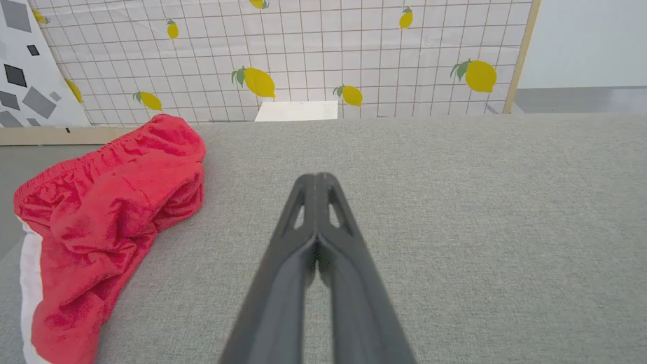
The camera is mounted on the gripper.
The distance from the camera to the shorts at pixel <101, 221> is 0.240m.
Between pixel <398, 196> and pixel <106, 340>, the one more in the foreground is pixel <106, 340>.
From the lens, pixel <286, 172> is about 0.349m away.
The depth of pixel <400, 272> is 0.252m.
